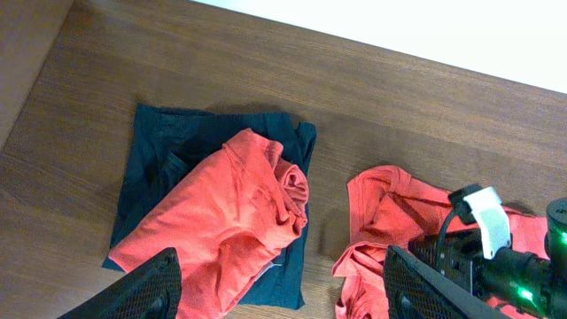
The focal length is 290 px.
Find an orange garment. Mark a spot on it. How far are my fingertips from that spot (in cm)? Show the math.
Where the fingertips would meet: at (281, 262), depth ≈ 9.5 cm
Orange garment: at (229, 217), depth ≈ 39.1 cm
Ahead = object depth − fingertip depth = 39.1 − 9.5 = 29.6 cm
Right of the fingertips ≈ -7.4 cm
Down from the fingertips ≈ 4.4 cm
Distance = √(ahead² + right² + down²) = √(29.6² + (-7.4)² + 4.4²) = 30.8 cm
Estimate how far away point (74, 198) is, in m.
0.449
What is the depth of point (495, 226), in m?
0.321
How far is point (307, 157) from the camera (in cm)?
45.6
